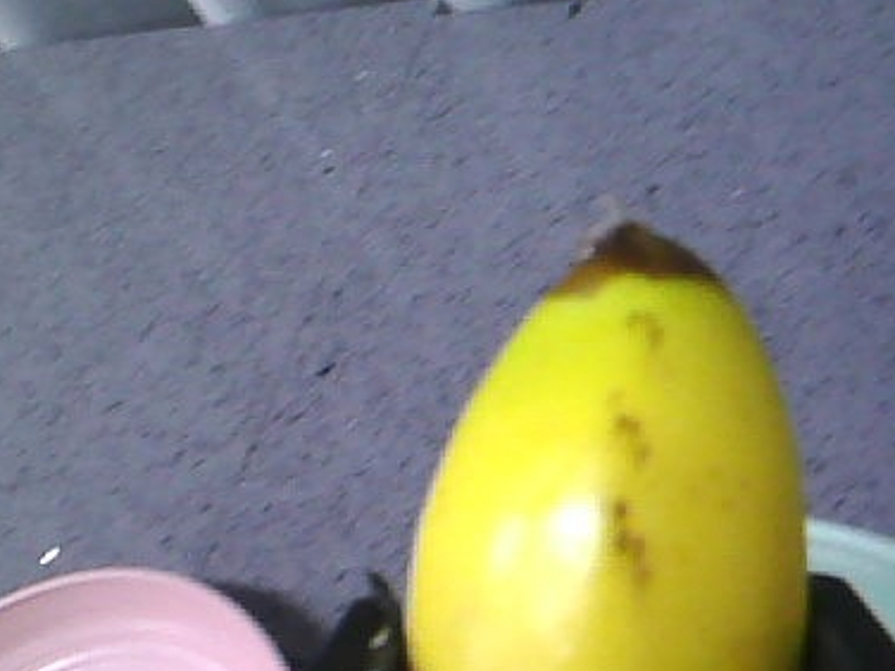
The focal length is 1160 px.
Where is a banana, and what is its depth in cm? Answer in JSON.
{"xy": [610, 600], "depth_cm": 8.6}
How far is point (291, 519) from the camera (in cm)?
40.4
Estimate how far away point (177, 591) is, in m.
0.369
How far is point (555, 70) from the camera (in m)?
0.499
